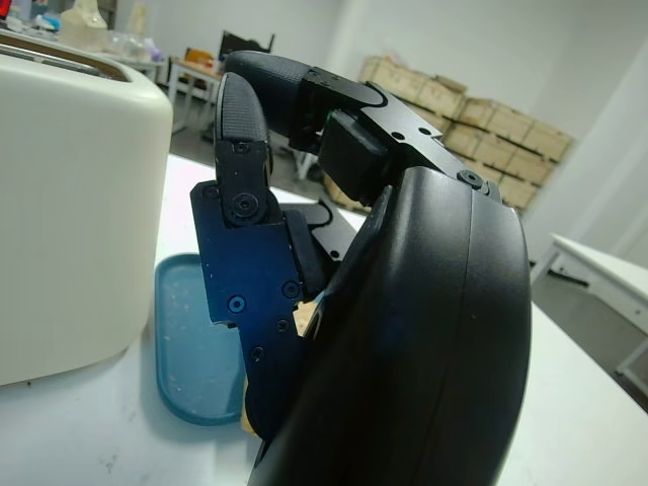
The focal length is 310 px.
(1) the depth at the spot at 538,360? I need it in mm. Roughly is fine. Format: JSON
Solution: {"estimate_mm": 392}
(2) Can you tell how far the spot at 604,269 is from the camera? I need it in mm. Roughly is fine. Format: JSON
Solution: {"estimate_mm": 1069}
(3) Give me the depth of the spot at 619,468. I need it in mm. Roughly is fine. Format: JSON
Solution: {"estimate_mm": 286}
